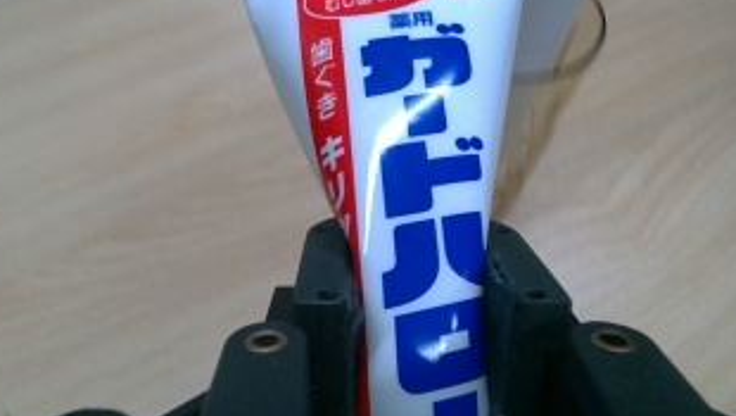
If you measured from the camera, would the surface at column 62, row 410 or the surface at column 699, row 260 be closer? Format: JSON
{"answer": "surface at column 62, row 410"}
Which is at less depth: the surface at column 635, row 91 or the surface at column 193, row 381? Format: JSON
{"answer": "surface at column 193, row 381"}
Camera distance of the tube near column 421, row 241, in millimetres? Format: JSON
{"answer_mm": 86}
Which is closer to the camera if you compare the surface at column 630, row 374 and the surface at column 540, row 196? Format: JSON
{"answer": "surface at column 630, row 374"}
